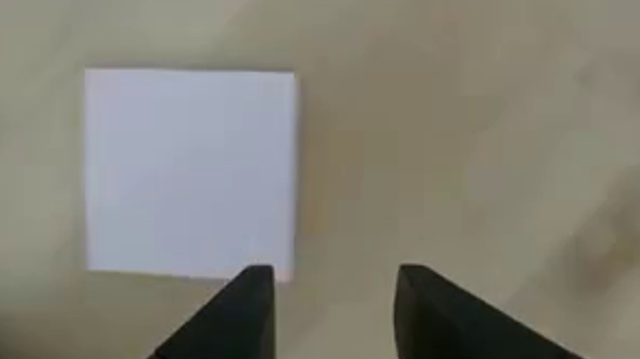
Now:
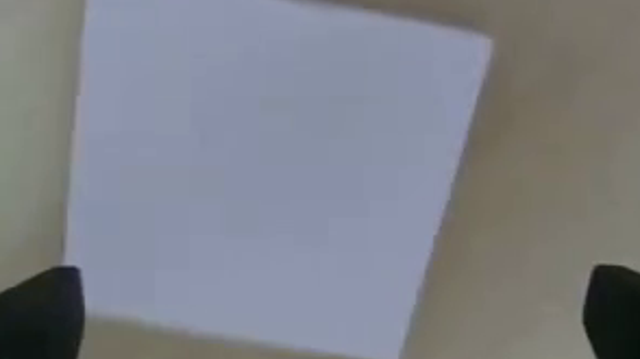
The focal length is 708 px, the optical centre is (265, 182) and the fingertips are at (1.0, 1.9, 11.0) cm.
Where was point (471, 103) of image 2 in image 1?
[291, 118]
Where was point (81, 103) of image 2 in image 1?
[86, 148]
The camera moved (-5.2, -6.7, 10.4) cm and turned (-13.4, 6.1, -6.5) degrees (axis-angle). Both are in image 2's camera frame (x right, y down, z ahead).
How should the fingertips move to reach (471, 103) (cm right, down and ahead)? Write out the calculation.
Same point in image 1: (291, 118)
Lens distortion: small
Corrected for the turn = (291, 118) rotated by (13.4, -6.1, 6.5) degrees = (232, -57)
Parallax in x = 232 − 471 = -239 px
Pixels from centre = 232 − 265 = -33 px
Depth = (focal length × move right − pixels from centre × move ahead) / parallax = (708 × (-5.2) − (-33) × 10.4) / (-239) = (-3681.6 − (-343.2)) / (-239) = -3338.4 / (-239) = 14.0 cm
Right of the camera = (x − centre x) × depth / focal length = (471 − 265) × 14.0 / 708 = 4.1 cm
Down from the camera = (y − centre y) × depth / focal length = (103 − 182) × 14.0 / 708 = -1.6 cm
Offset = (right, down, depth) − fingertips = (4.1, -1.6, 14.0) − (1.0, 1.9, 11.0) = (3.1, -3.5, 3.0) cm
Between the fingers? no
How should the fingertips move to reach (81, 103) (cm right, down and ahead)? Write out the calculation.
Same point in image 1: (86, 148)
Lens distortion: small
Corrected for the turn = (86, 148) rotated by (13.4, -6.1, 6.5) degrees = (8, -54)
Parallax in y = -54 − 103 = -157 px
Pixels from centre = -54 − 182 = -236 px
Depth = (focal length × move down − pixels from centre × move ahead) / parallax = (708 × (-6.7) − (-236) × 10.4) / (-157) = (-4743.6 − (-2454.4)) / (-157) = -2289.2 / (-157) = 14.6 cm
Right of the camera = (x − centre x) × depth / focal length = (81 − 265) × 14.6 / 708 = -3.8 cm
Down from the camera = (y − centre y) × depth / focal length = (103 − 182) × 14.6 / 708 = -1.6 cm
Offset = (right, down, depth) − fingertips = (-3.8, -1.6, 14.6) − (1.0, 1.9, 11.0) = (-4.8, -3.5, 3.6) cm
Between the fingers? no
